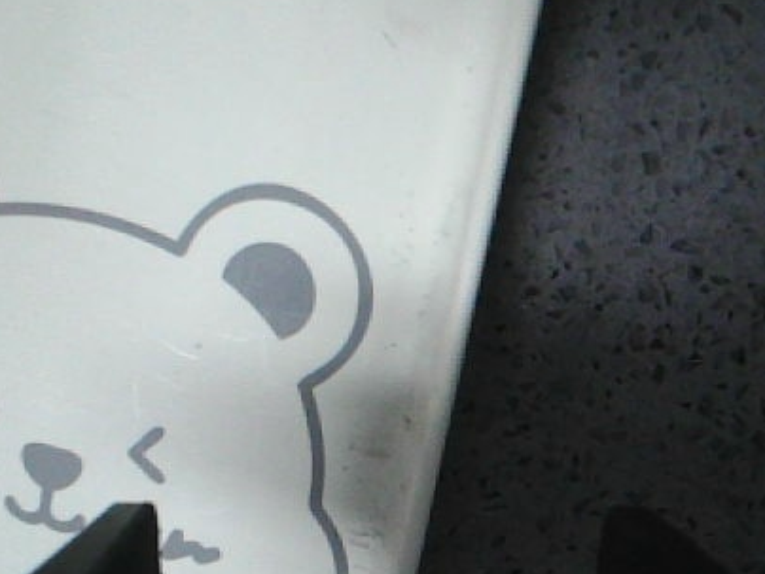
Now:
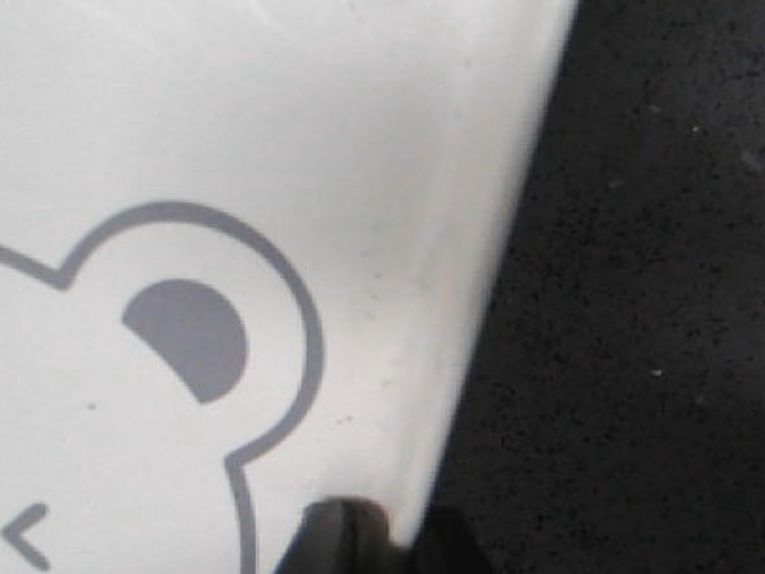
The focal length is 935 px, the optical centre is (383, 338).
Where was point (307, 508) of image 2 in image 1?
moved
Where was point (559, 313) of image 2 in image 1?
[729, 377]
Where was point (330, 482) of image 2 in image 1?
moved
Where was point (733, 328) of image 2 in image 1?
out of view
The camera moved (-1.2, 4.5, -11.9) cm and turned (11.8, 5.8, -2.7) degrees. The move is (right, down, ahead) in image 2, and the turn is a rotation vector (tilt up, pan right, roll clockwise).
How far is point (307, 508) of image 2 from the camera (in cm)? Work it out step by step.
Match in image 1: it moved, so can't triangulate
Depth ≈ 11.6 cm
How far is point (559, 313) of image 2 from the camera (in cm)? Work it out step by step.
Match in image 1: (729, 377)
Lens distortion: small
Without the rotation = (729, 377) rotated by (-11.8, -5.8, 2.7) degrees = (627, 584)
Parallax in y = 584 - 313 = 271 px
Pixels from centre = 584 - 338 = 246 px
Depth = (focal length · move down - pixels from centre · move ahead) / parallax = (935 · 4.5 - 246 · (-11.9)) / 271 = (4207.5 - (-2927.4)) / 271 = 7134.9 / 271 = 26.3 cm
